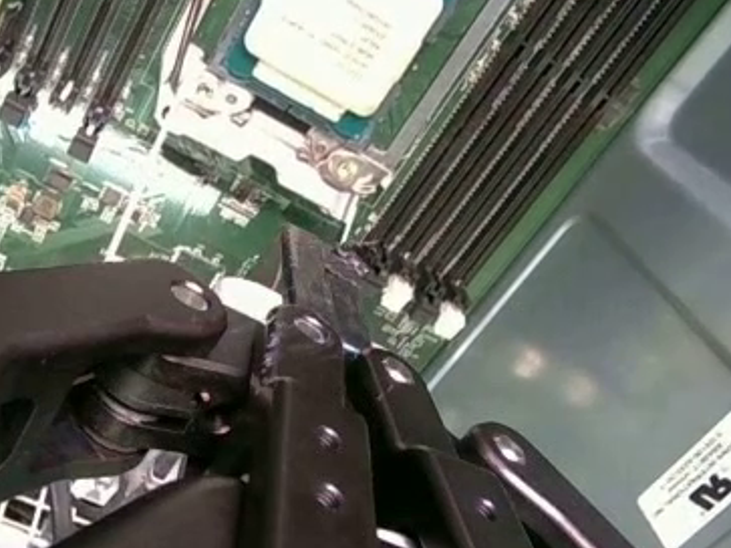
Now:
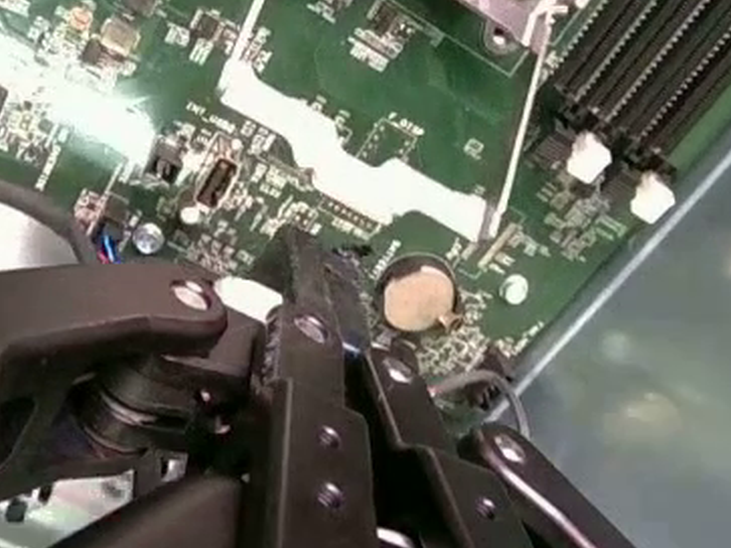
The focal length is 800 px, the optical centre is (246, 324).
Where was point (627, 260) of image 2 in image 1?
[448, 357]
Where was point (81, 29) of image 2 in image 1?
[18, 199]
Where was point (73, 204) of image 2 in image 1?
hidden
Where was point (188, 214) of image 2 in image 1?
hidden
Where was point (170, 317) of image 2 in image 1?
on the gripper
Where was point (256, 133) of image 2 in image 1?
hidden
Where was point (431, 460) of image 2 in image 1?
on the gripper
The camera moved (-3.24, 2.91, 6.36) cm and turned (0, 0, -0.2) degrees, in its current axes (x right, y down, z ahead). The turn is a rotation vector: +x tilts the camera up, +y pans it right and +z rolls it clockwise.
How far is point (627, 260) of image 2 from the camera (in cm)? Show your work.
Same point in image 1: (448, 357)
Lens distortion: small
With the camera's turn undone = (448, 357) rotated by (0, 0, 0.2) degrees = (448, 358)
Parallax in x = 448 - 627 = -179 px
Pixels from centre = 448 - 246 = 202 px
Depth = (focal length * move right - pixels from centre * move ahead) / parallax = (800 * (-3.24) - 202 * 6.36) / (-179) = (-2592 - 1284.72) / (-179) = -3876.72 / (-179) = 21.7 cm
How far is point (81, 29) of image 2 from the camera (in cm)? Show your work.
Same point in image 1: (18, 199)
Lens distortion: small
With the camera's turn undone = (18, 199) rotated by (0, 0, 0.2) degrees = (18, 198)
Parallax in y = 198 - 29 = 169 px
Pixels from centre = 198 - 324 = -126 px
Depth = (focal length * move down - pixels from centre * move ahead) / parallax = (800 * 2.91 - (-126) * 6.36) / 169 = (2328 - (-801.36)) / 169 = 3129.36 / 169 = 18.5 cm
